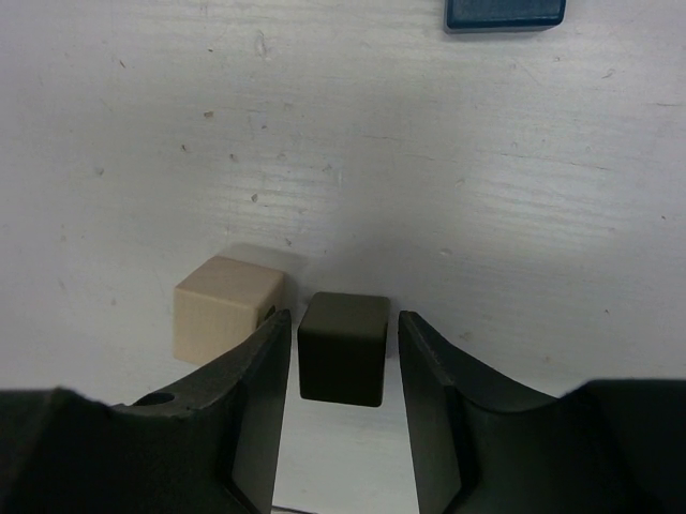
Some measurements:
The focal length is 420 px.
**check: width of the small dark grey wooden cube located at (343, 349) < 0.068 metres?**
Yes

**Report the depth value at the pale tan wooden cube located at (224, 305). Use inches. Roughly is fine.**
~5 inches

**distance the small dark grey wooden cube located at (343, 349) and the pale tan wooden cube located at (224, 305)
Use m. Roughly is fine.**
~0.04 metres

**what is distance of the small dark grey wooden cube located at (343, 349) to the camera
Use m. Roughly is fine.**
~0.13 metres

